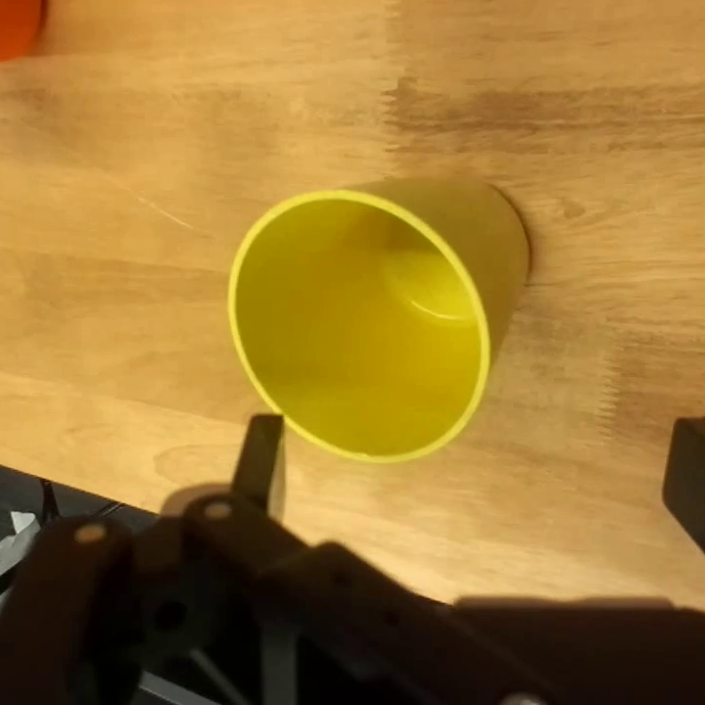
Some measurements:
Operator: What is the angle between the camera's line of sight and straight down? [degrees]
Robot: 36°
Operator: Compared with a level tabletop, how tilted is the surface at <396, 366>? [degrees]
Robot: 84°
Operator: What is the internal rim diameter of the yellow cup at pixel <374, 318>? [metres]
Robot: 0.074 m
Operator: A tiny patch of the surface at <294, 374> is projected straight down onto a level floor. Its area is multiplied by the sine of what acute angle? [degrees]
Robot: 4°
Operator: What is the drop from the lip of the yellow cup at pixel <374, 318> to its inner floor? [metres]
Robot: 0.082 m
